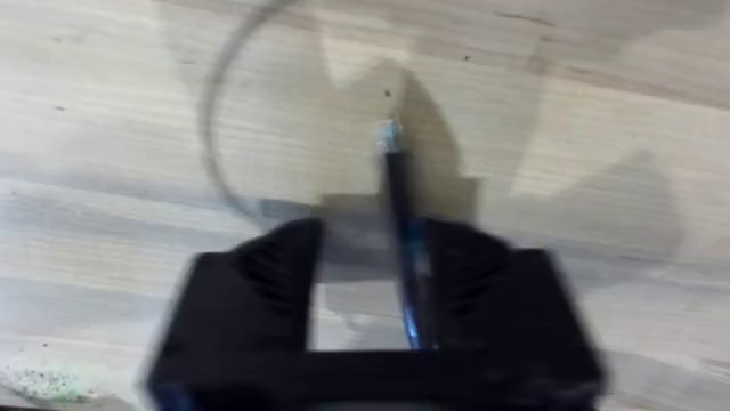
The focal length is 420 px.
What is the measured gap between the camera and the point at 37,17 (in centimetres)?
16.6

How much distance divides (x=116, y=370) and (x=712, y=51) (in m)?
0.342

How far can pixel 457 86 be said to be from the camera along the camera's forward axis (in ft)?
0.590

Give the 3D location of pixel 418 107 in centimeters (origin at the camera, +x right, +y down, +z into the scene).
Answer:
(2.1, -4.0, 18.3)

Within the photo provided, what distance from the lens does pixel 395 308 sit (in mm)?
229

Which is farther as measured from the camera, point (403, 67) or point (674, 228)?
point (674, 228)

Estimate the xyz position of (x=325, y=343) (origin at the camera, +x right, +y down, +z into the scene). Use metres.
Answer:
(-0.025, 0.082, 0.237)

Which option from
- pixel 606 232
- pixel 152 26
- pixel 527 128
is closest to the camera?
pixel 152 26

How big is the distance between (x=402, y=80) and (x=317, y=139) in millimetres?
45

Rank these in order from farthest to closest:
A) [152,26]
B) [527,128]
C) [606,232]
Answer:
[606,232]
[527,128]
[152,26]

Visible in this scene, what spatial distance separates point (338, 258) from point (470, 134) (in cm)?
9.0

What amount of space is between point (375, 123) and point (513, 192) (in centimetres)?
7.5

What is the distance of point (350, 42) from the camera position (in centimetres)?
17.2

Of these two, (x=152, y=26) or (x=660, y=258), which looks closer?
(x=152, y=26)

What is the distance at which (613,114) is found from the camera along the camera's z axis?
186 millimetres

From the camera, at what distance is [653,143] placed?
19.2 centimetres

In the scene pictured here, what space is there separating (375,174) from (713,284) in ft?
0.644

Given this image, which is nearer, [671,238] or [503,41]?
[503,41]

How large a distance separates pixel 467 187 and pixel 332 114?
0.072 metres

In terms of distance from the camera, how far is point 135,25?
0.168m

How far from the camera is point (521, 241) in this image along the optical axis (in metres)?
0.213

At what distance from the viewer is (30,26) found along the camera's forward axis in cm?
16.7

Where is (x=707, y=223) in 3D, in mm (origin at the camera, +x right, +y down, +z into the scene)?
(171, 12, 211)
